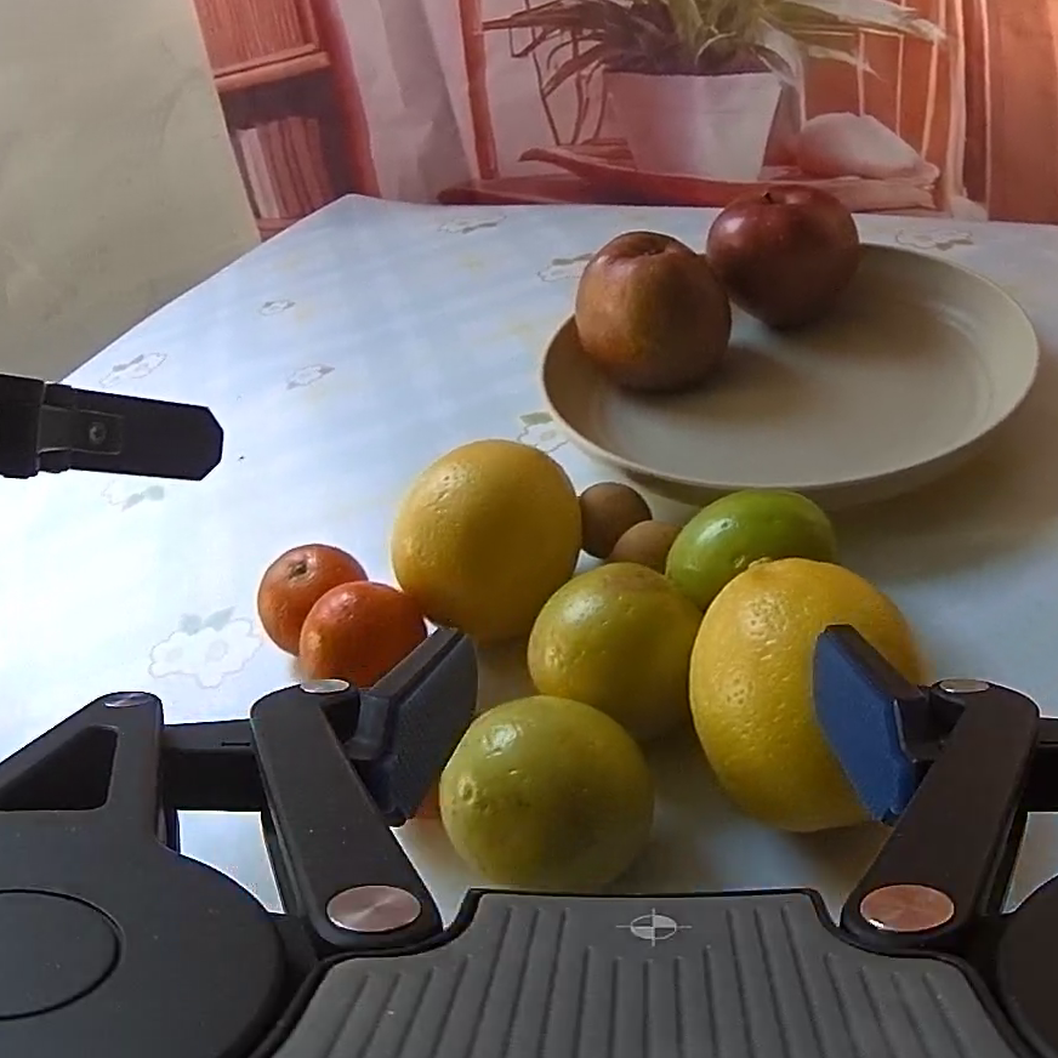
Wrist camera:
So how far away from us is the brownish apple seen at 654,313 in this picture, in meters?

Estimated at 0.348 meters.

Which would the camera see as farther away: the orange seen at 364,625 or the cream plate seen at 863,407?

The cream plate is more distant.

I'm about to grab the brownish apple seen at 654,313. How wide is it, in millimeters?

62 millimeters or so.

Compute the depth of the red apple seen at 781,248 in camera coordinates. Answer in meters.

It's roughly 0.369 meters from the lens.

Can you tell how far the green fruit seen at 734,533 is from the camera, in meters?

Estimated at 0.233 meters.

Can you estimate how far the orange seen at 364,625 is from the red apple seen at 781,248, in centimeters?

About 22.9 centimeters.

